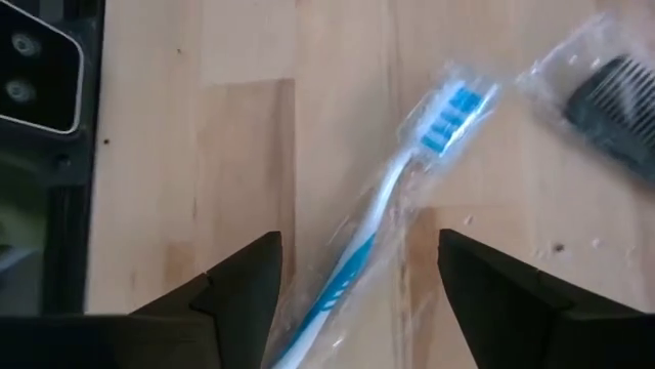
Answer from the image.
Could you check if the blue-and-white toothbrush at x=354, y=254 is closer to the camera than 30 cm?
Yes.
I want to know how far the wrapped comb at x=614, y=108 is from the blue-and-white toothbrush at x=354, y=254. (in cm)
10.9
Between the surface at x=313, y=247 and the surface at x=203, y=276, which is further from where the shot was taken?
surface at x=313, y=247
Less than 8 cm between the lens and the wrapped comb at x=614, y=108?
No.
